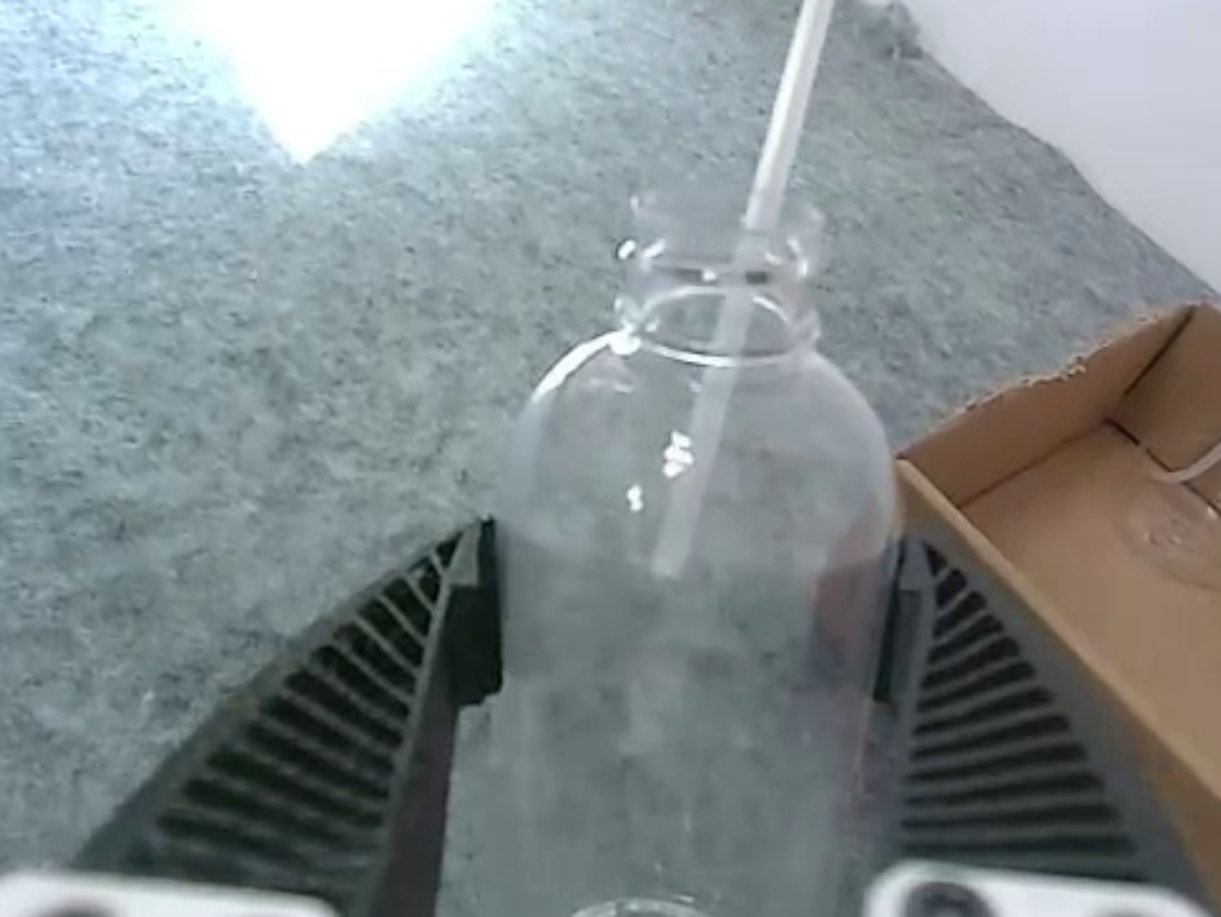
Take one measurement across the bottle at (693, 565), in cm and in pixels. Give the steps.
True size ≈ 4.1 cm
Endpoints: (502, 561), (886, 571)
Size in the image = √((886 - 502)² + (571 - 561)²) = 384 px
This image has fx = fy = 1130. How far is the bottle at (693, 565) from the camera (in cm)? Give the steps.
Distance = focal length × true size / size in the image = 1130 × 4.1 / 384 = 12.1 cm
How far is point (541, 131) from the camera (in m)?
0.359
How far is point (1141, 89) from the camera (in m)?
0.442
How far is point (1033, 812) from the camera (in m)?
0.086
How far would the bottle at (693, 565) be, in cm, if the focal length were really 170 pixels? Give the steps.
Distance = focal length × true size / size in the image = 170 × 4.1 / 384 = 1.8 cm
